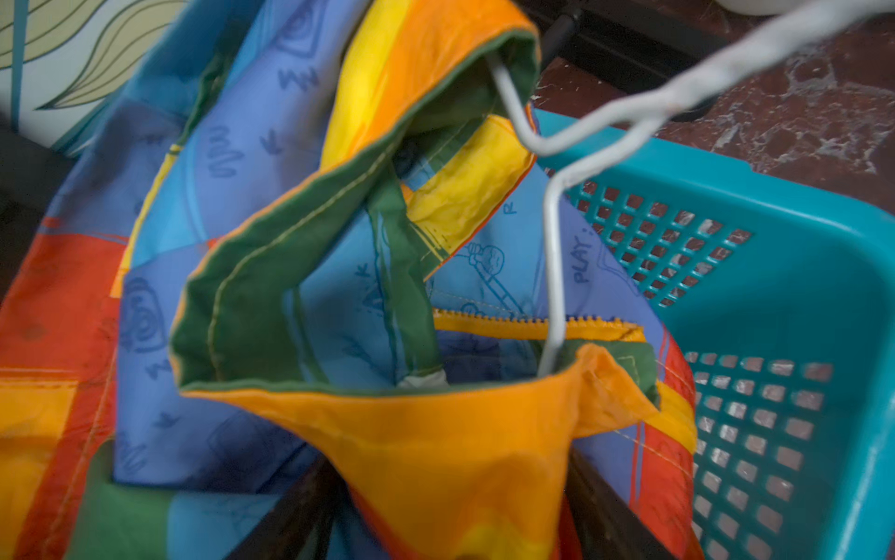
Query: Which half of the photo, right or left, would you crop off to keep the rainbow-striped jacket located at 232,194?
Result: right
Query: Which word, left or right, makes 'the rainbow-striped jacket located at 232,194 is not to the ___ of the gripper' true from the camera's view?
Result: right
